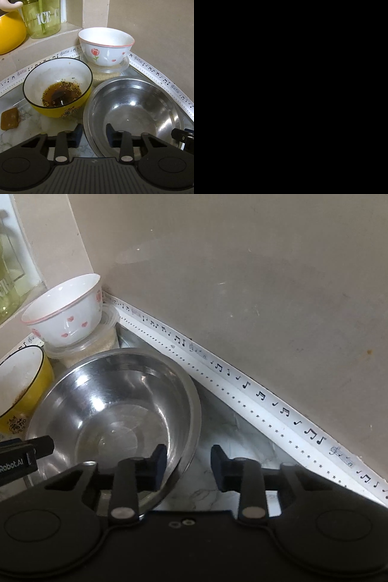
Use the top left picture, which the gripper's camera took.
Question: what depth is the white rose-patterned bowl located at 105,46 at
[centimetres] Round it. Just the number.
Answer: 17

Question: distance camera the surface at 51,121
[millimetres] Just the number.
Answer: 212

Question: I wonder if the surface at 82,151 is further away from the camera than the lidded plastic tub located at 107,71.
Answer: nope

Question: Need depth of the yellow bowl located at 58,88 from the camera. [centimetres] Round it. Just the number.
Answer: 24

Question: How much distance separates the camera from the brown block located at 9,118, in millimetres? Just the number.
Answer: 190

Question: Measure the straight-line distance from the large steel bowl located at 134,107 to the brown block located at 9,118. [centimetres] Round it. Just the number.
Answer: 28

